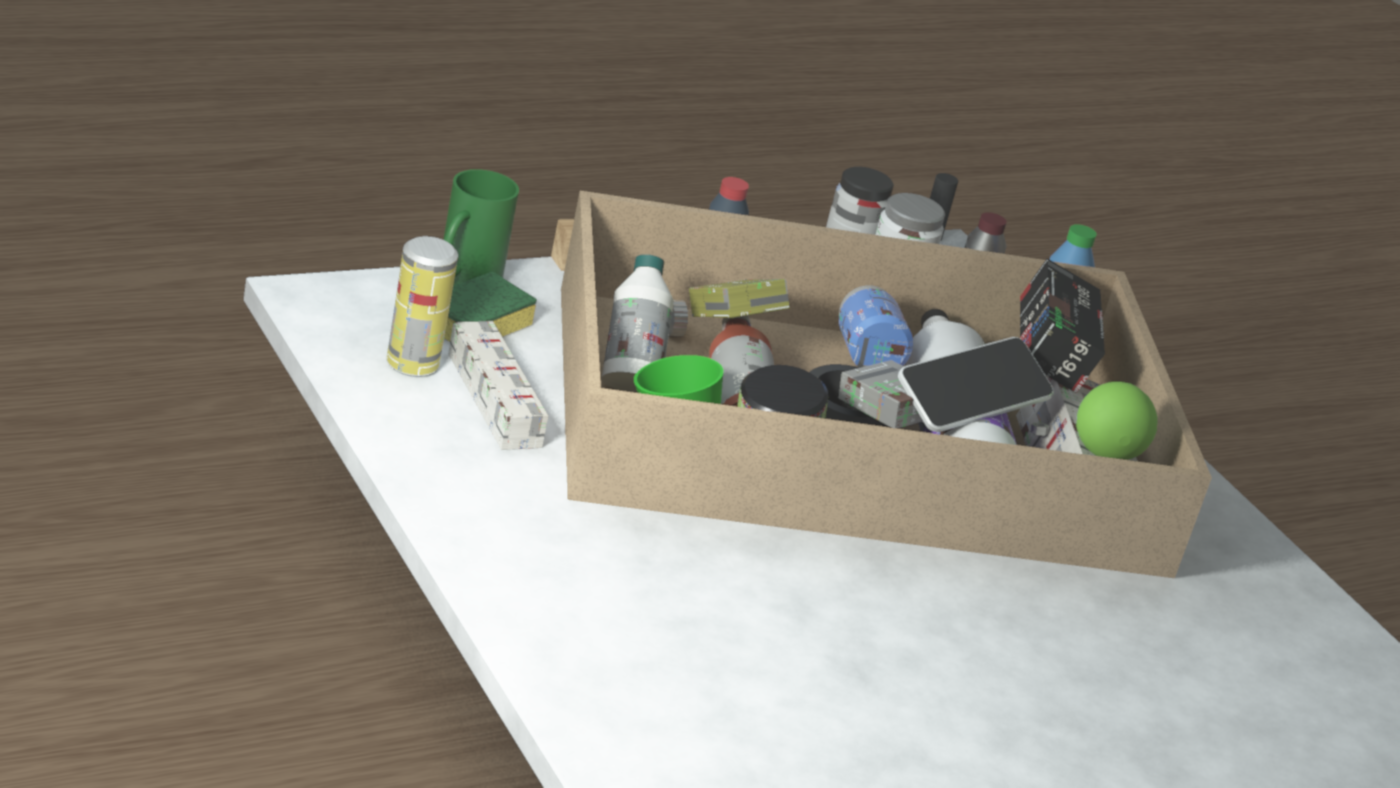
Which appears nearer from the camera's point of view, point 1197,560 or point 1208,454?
point 1197,560

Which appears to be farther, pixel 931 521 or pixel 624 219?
pixel 624 219

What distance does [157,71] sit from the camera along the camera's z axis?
4436 mm

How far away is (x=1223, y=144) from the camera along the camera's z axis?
16.836 ft

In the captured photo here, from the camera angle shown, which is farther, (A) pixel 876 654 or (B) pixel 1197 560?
(B) pixel 1197 560

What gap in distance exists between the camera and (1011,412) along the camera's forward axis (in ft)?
8.585

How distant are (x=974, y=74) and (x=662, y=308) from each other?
2841 mm

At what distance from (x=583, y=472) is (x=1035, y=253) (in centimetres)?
235.8

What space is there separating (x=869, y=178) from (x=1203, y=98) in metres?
2.744

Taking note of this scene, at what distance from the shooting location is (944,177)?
9.510ft

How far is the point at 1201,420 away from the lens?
13.494 feet

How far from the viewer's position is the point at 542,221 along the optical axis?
4.244m

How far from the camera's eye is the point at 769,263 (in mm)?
2642

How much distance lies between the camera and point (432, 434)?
2365 millimetres

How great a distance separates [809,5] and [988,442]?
10.274 ft

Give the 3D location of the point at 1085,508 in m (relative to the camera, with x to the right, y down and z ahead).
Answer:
(0.368, 0.109, 2.359)

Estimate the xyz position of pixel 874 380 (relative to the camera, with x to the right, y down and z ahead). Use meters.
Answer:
(0.171, -0.013, 2.428)
